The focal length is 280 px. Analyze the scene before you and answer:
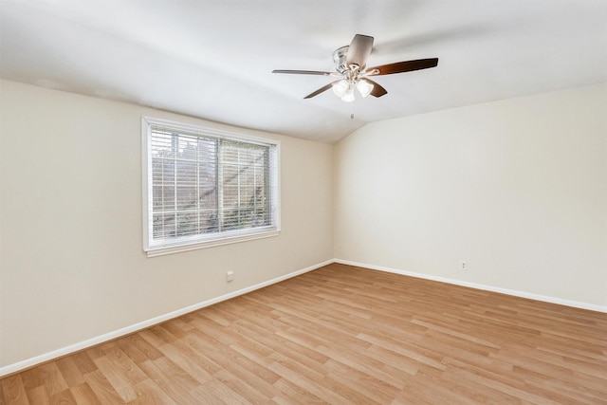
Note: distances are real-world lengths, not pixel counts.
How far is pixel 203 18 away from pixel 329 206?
372 centimetres

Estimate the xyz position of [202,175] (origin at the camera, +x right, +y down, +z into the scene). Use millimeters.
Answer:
(-1182, -311, 3324)

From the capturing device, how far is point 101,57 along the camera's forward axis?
2137mm

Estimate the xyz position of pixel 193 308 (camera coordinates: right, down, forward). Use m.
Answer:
(-1.23, 1.18, 3.16)

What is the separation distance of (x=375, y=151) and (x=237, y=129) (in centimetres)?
227

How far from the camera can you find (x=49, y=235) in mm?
2254

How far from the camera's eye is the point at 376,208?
4.70 metres

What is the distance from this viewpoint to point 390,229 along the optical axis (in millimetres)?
4555

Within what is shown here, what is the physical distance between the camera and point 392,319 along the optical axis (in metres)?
2.92

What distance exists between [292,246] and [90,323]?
2.62 m

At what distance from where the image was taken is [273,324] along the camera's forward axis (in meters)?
2.83

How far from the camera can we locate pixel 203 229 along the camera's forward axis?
11.0 feet

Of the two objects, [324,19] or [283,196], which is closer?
[324,19]

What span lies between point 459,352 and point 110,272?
3.08 metres

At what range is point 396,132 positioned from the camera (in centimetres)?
443

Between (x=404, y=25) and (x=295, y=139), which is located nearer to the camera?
(x=404, y=25)

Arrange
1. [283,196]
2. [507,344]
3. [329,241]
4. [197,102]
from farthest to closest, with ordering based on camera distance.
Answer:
[329,241] → [283,196] → [197,102] → [507,344]

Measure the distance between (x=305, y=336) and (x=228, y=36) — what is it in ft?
8.41

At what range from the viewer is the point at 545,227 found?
3.32 metres

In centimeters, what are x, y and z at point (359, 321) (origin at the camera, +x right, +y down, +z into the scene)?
(58, 121, 289)

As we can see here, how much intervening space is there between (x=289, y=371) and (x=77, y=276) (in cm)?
193

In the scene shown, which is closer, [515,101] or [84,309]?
[84,309]

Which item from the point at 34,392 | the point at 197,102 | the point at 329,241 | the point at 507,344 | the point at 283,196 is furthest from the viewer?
the point at 329,241
